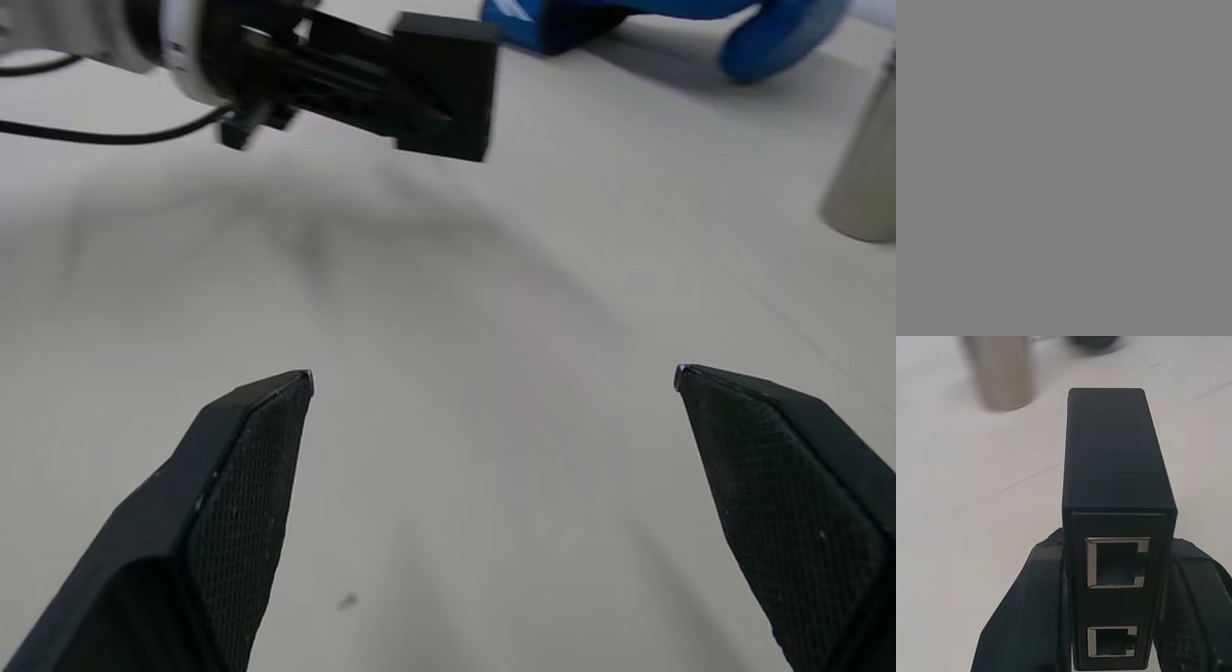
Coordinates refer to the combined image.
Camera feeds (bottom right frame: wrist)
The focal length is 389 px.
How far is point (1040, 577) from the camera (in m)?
0.07
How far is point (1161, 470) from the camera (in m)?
0.08
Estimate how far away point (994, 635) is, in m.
0.06
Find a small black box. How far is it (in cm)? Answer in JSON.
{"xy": [1113, 519], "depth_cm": 7.0}
